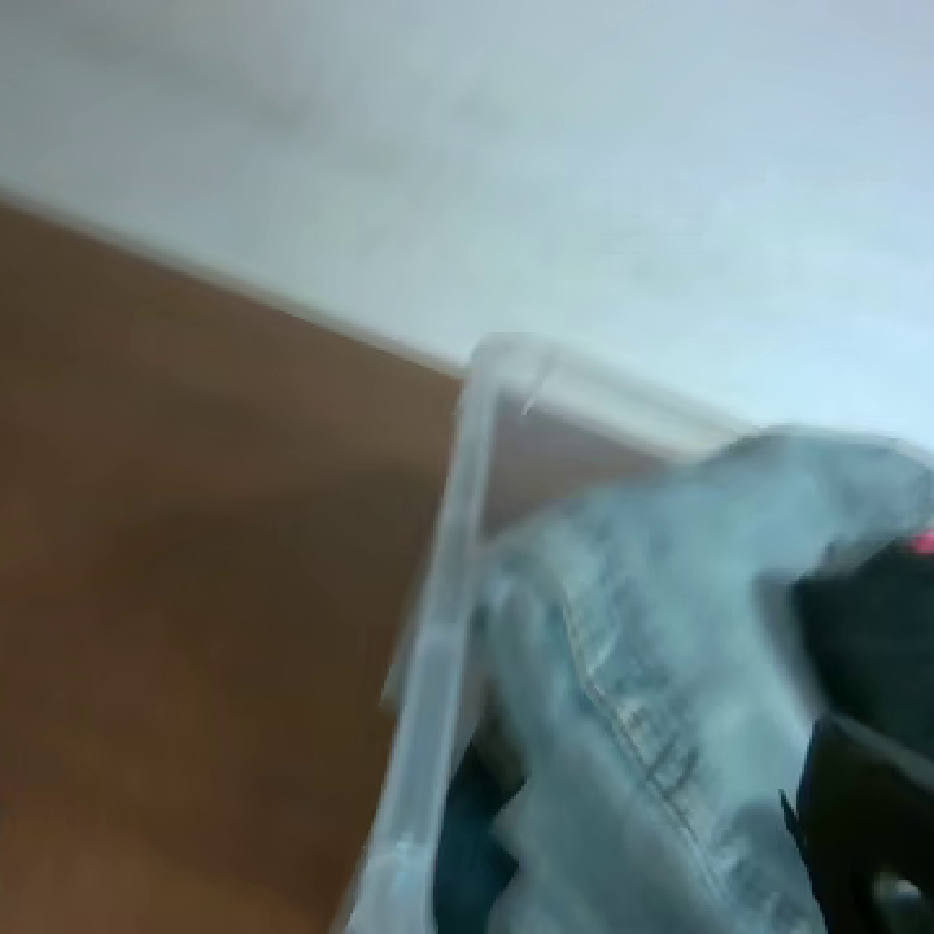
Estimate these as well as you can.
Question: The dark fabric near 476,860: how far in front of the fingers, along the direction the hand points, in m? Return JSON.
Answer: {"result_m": 0.076}

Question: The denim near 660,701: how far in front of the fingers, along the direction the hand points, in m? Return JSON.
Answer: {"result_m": 0.080}

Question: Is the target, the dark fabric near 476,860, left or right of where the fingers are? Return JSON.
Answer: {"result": "right"}

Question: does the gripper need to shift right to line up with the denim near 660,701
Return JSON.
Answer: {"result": true}

